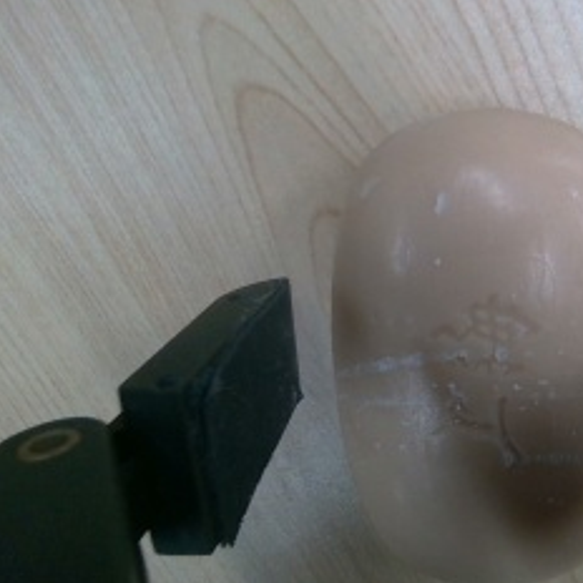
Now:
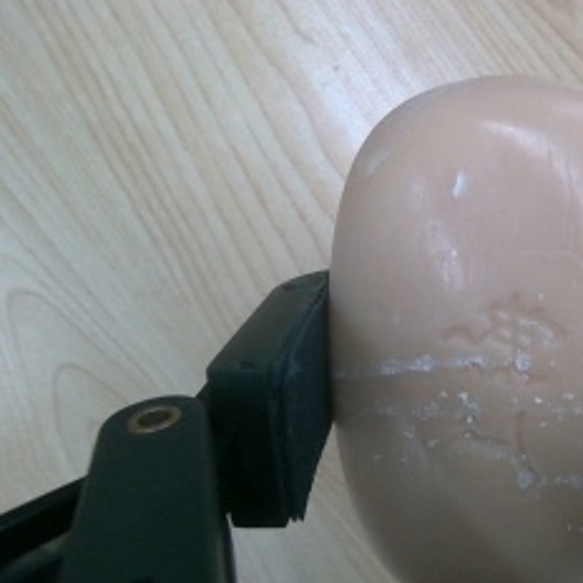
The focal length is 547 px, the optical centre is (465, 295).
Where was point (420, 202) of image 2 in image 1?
moved
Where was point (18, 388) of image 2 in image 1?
[263, 239]
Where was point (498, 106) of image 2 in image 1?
moved
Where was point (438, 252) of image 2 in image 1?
moved
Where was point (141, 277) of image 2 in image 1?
[435, 72]
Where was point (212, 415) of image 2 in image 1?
on the gripper
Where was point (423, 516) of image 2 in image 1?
moved
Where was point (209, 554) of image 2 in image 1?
on the gripper
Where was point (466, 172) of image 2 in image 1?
moved
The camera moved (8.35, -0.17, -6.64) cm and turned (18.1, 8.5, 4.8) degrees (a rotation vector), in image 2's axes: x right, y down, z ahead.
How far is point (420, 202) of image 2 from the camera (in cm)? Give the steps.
Match in image 1: it moved, so can't triangulate
Depth by eye: about 8.0 cm
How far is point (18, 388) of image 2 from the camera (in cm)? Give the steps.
Match in image 1: (263, 239)
Lens distortion: small
Without the rotation = (263, 239) rotated by (-18.1, -8.5, -4.8) degrees = (161, 439)
Parallax in x = 161 - 18 = 143 px
Pixels from centre = 161 - 465 = -304 px
Depth = (focal length * move right - pixels from centre * move ahead) / parallax = (547 * 8.35 - (-304) * (-6.64)) / 143 = (4567.45 - 2018.56) / 143 = 2548.89 / 143 = 17.8 cm
